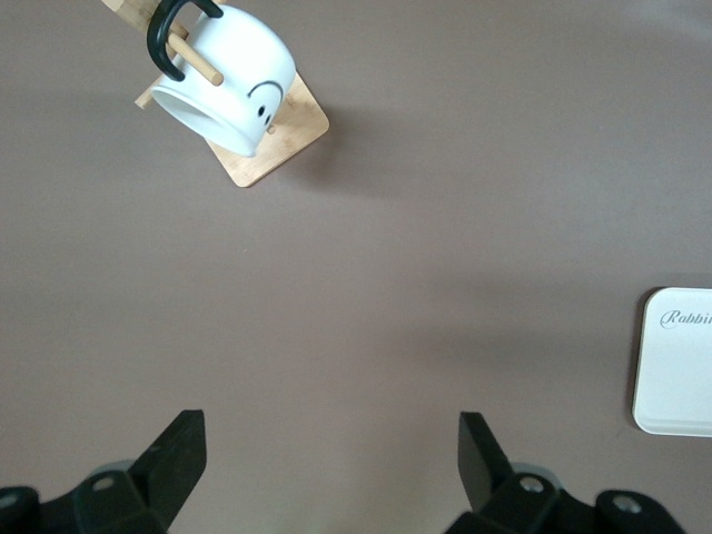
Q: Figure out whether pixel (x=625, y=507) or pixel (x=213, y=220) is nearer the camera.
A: Pixel (x=625, y=507).
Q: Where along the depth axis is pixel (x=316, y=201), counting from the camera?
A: 62.6 centimeters.
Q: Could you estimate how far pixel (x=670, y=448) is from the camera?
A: 64.7 centimeters.
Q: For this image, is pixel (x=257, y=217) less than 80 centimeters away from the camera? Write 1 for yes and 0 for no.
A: 1
